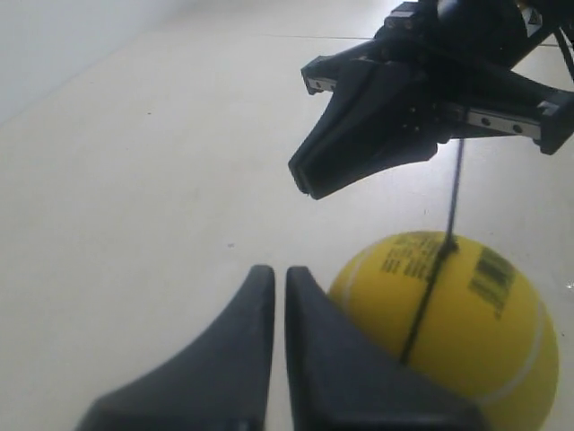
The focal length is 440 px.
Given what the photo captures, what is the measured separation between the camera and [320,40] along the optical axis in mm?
691

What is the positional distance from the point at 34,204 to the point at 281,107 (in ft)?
0.930

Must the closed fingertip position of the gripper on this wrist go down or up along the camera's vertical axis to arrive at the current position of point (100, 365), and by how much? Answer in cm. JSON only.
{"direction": "down", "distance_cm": 7.7}

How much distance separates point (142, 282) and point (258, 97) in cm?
30.4

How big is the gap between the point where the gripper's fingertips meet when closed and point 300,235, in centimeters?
23.9

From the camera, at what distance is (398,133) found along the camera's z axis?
0.199 metres

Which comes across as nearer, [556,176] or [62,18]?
[556,176]

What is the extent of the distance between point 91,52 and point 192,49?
0.151 metres

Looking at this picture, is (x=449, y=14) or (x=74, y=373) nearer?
(x=449, y=14)

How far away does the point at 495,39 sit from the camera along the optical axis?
0.206 m

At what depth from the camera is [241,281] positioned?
0.327 meters

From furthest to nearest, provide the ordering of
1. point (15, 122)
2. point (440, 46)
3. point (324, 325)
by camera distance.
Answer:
point (15, 122) → point (440, 46) → point (324, 325)

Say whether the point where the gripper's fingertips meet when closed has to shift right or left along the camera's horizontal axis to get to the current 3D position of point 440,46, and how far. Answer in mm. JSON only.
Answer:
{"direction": "right", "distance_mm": 67}

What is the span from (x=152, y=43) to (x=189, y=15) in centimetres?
14.5

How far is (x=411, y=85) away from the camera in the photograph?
193 mm

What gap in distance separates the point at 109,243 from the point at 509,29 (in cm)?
32.7

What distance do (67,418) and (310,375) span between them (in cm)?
25.9

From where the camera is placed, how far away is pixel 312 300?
9.3 cm

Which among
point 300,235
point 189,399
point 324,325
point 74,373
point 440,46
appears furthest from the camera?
point 300,235

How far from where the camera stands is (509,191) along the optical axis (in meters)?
0.372

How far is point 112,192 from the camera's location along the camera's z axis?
0.433 meters

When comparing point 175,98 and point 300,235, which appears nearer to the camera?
point 300,235

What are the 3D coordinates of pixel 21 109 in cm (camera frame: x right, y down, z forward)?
(-33.9, -11.0, 57.4)

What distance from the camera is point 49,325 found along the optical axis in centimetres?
31.6

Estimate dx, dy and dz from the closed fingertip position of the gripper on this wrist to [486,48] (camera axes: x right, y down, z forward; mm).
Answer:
(91, -99, 85)

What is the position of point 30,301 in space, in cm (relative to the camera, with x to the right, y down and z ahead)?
(-19.1, 7.9, 33.6)

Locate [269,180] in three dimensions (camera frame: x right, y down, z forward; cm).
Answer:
(-1.5, -1.5, 42.3)
